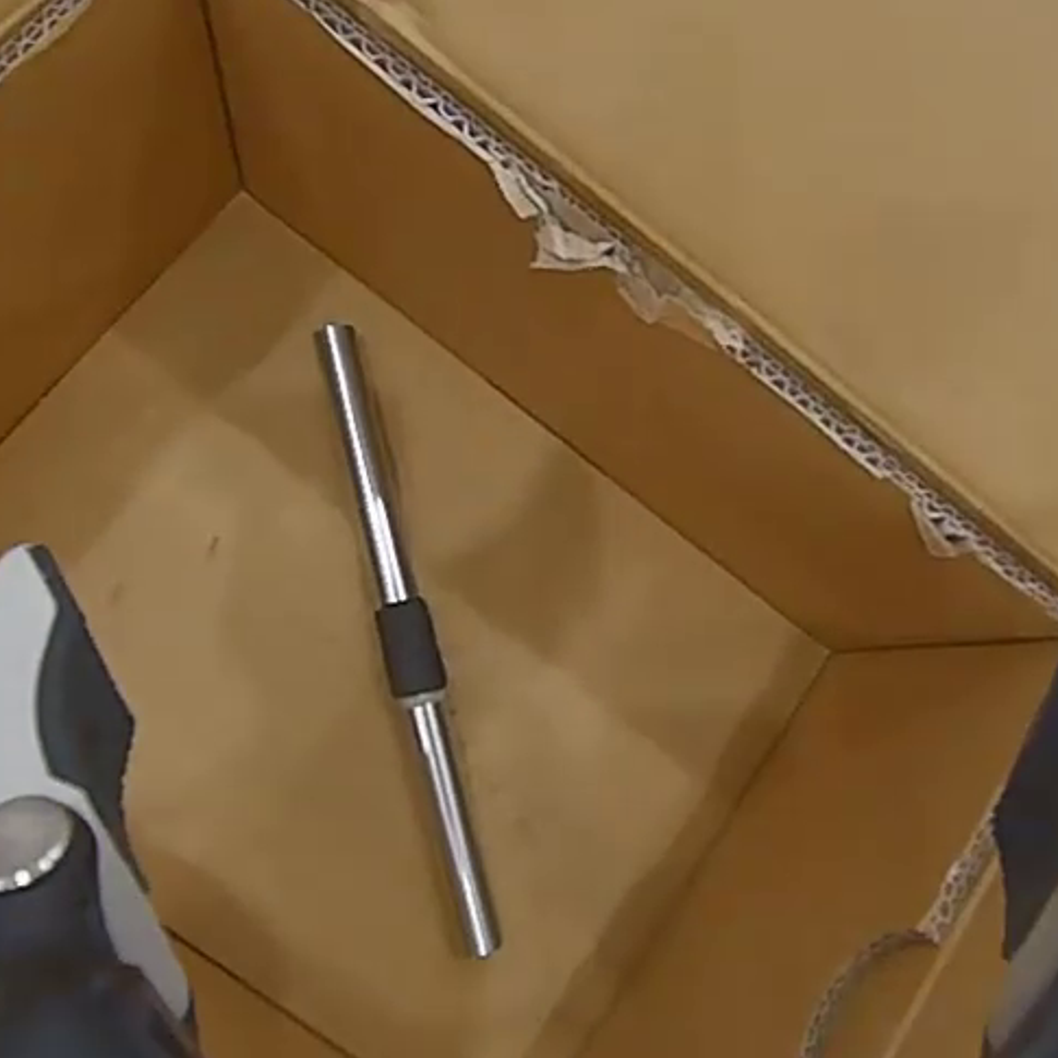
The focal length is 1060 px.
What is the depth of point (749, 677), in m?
0.404
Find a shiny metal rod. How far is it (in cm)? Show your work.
Location: (411, 648)
Edge pixels: (329, 327), (486, 955)
Size in the image = sqrt((486 - 329)**2 + (955 - 327)**2) = 647 px
Actual size ~ 21.8 cm
Distance from the camera = focal length * actual size / size in the image = 1060 * 21.8 / 647 = 35.7 cm
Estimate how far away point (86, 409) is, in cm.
35.7
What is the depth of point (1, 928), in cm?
7.4
